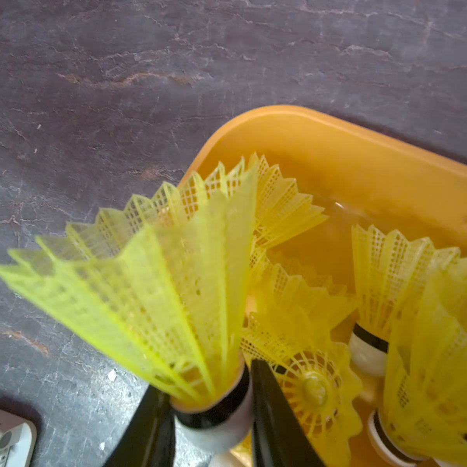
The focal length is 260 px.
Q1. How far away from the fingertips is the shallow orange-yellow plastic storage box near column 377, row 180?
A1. 0.142 meters in a straight line.

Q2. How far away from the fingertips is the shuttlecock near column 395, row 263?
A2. 0.108 meters in a straight line.

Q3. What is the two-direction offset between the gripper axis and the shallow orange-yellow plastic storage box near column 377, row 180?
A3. It's 0.099 meters right and 0.041 meters up in the gripper's frame.

